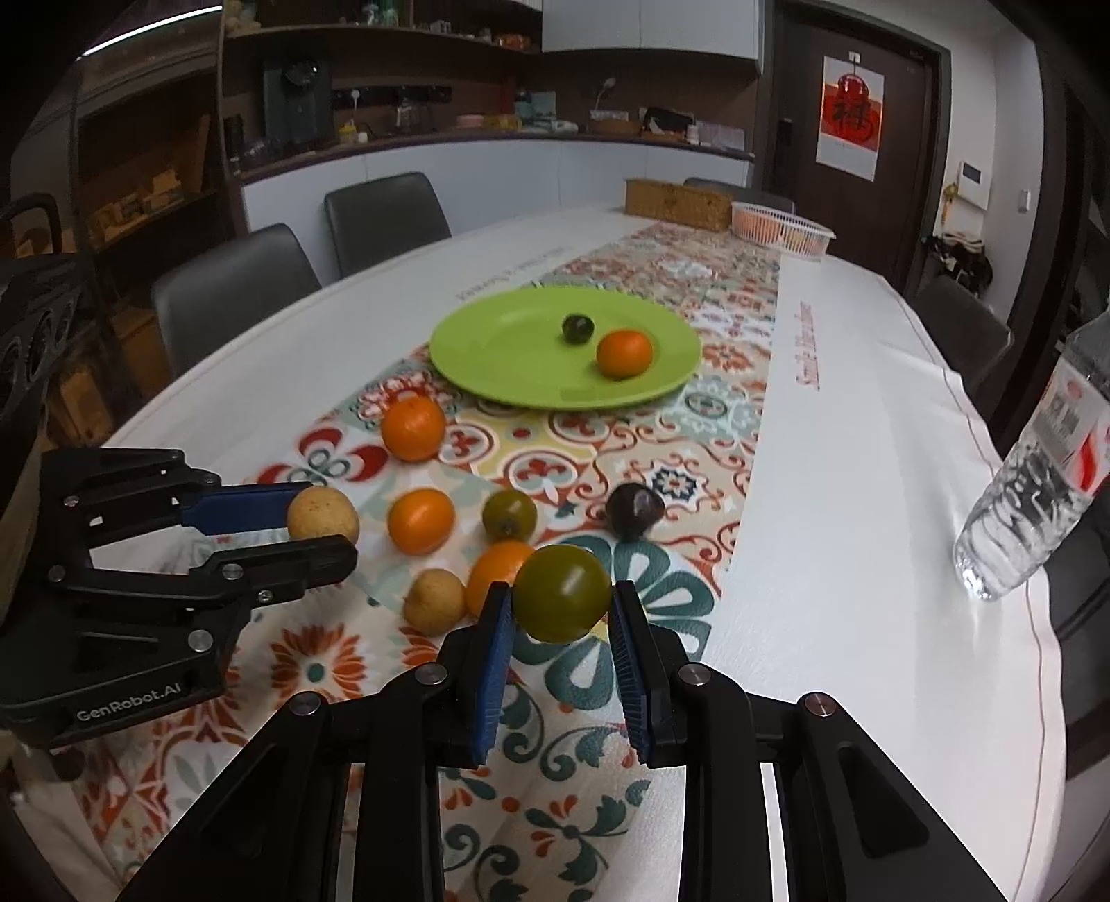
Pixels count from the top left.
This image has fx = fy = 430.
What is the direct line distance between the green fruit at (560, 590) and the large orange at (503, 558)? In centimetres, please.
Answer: 6.4
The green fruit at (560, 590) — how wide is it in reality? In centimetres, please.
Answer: 2.8
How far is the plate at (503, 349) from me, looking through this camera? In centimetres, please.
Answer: 34.2
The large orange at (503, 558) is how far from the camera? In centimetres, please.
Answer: 16.7
